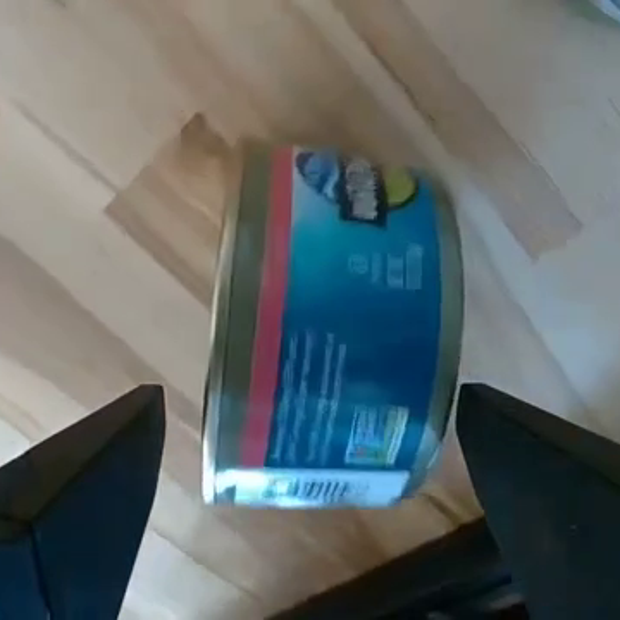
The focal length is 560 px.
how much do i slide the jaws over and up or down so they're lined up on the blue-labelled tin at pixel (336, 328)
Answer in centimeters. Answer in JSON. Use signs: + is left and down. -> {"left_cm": -0.2, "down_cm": -2.0}
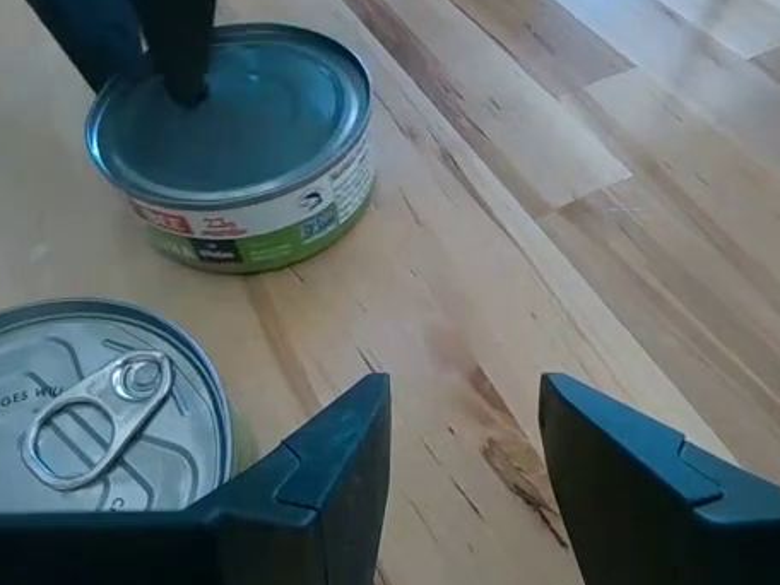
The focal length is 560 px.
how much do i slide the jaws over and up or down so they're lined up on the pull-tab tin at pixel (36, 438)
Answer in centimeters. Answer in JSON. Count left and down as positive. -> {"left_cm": 9.1, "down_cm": 1.1}
